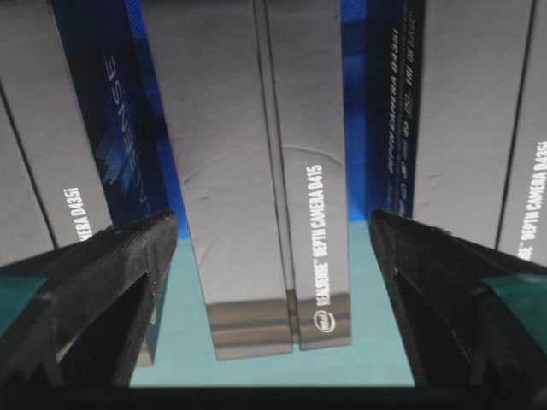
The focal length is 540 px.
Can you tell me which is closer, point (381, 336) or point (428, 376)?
point (428, 376)

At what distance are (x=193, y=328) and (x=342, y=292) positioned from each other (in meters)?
0.18

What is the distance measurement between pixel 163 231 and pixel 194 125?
0.03 metres

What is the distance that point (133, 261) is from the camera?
14.2 centimetres

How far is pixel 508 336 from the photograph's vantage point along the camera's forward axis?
0.293 ft

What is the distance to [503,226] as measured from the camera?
18.7 centimetres

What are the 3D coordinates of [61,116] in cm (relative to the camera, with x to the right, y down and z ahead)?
(-6.2, -2.6, 16.5)

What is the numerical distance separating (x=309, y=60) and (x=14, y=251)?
11.8cm

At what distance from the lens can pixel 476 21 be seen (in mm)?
152

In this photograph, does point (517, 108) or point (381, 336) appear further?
point (381, 336)

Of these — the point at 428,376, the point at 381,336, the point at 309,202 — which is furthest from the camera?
the point at 381,336

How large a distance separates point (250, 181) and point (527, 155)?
0.09m

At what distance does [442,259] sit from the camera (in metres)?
0.12

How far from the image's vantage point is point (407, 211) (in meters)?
0.19

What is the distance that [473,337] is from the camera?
0.10 m

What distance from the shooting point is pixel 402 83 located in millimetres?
182

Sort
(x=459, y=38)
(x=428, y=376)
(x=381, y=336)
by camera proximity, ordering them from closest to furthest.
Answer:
(x=428, y=376)
(x=459, y=38)
(x=381, y=336)

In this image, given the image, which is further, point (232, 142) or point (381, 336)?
point (381, 336)

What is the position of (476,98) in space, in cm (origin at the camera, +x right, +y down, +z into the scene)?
(6.4, -3.1, 16.4)

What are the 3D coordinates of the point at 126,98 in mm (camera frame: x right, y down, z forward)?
(-57, -42, 222)

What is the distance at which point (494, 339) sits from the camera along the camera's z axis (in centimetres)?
9.4

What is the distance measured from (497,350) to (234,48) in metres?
0.10

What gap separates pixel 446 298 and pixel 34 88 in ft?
0.42
